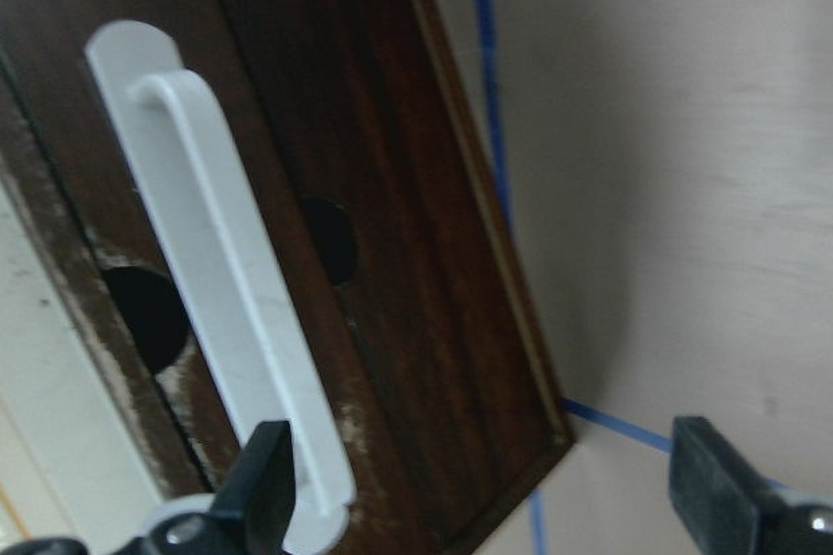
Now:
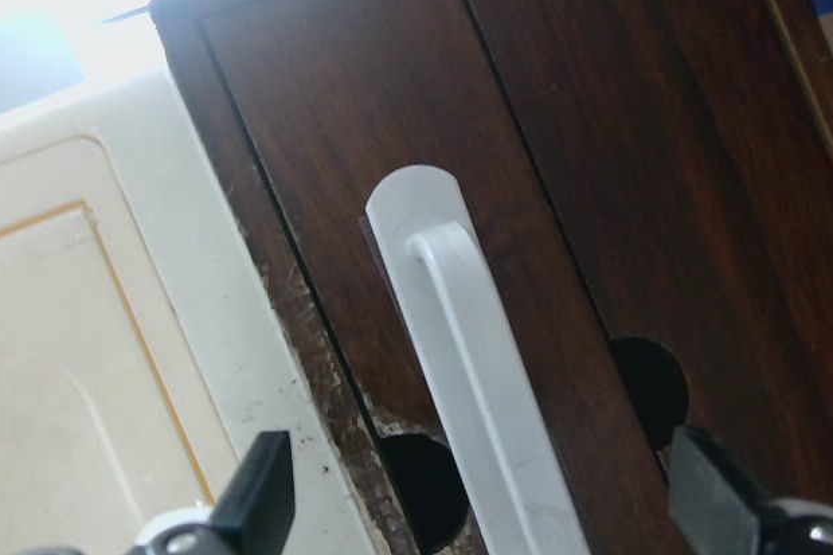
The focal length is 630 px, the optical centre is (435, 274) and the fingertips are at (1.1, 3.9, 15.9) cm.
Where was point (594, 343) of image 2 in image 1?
[288, 199]
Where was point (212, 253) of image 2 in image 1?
out of view
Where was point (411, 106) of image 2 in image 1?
out of view
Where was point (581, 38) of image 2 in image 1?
out of view
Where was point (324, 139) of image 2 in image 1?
out of view
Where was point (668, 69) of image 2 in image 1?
out of view
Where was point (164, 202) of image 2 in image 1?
out of view
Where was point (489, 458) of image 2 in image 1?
[221, 265]
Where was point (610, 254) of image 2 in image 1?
[299, 131]
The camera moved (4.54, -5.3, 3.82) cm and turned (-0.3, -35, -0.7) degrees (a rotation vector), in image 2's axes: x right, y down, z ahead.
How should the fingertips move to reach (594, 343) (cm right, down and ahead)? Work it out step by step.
Match in image 1: (288, 199)
Lens distortion: small
With the camera's turn undone = (288, 199) rotated by (0.3, 35, 0.7) degrees = (689, 192)
Shift in y = 192 - 343 = -151 px
Pixels from centre = 192 - 274 = -82 px
Depth = (focal length * move down - pixels from centre * move ahead) / shift = (630 * (-5.3) - (-82) * 3.82) / (-151) = (-3339 - (-313.24)) / (-151) = -3025.76 / (-151) = 20.0 cm
Right of the camera = (x - centre x) * depth / focal length = (594 - 435) * 20.0 / 630 = 5.0 cm
Down from the camera = (y - centre y) * depth / focal length = (343 - 274) * 20.0 / 630 = 2.2 cm
Offset = (right, down, depth) - fingertips = (5.0, 2.2, 20.0) - (1.1, 3.9, 15.9) = (3.9, -1.7, 4.1) cm
Between the fingers? no
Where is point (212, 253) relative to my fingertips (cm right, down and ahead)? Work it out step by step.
Match in image 1: out of view, so can't triangulate
Estimated depth ≈ 19.4 cm
Right of the camera = (x - centre x) * depth / focal length = (212 - 435) * 19.4 / 630 = -6.9 cm
Down from the camera = (y - centre y) * depth / focal length = (253 - 274) * 19.4 / 630 = -0.6 cm
Offset = (right, down, depth) - fingertips = (-6.9, -0.6, 19.4) - (1.1, 3.9, 15.9) = (-8.0, -4.5, 3.5) cm
Between the fingers? no
